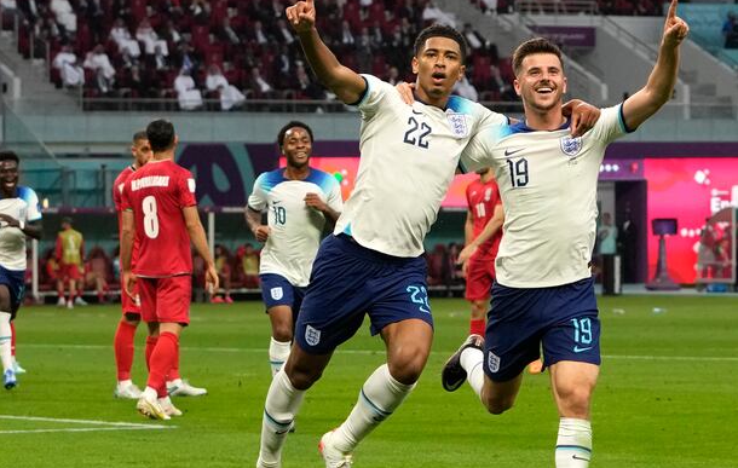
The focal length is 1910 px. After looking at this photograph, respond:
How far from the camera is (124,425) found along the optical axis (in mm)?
14942

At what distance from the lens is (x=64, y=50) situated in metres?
49.0

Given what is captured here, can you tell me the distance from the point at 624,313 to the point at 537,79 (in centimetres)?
2838

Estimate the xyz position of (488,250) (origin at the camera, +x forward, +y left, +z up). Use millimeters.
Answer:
(21697, -1357, -193)

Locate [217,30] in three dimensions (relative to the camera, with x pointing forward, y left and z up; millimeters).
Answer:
(51774, 4108, 5501)

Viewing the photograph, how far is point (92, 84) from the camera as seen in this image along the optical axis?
48.6 meters

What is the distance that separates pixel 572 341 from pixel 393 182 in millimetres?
1216

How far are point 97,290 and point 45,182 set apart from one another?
2.85 metres

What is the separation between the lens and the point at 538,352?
9706 millimetres

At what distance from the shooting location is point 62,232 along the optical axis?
42.8 meters

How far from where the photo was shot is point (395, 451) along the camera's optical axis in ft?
42.3

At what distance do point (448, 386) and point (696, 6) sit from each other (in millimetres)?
49371

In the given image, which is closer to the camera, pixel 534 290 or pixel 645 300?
pixel 534 290

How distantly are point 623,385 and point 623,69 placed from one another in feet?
123

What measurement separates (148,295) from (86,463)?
3835 mm

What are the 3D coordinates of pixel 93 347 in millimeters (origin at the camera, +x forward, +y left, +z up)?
(26493, 3815, -1577)

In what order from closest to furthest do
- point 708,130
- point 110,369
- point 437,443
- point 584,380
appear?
point 584,380, point 437,443, point 110,369, point 708,130

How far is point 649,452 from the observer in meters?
12.7

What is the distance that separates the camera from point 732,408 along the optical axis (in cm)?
1617

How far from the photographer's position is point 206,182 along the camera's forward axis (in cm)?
4685

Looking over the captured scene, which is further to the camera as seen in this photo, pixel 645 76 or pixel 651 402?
pixel 645 76

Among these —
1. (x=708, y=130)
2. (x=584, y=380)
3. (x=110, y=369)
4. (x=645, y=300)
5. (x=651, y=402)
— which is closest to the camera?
(x=584, y=380)

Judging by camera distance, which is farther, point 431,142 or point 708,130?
point 708,130
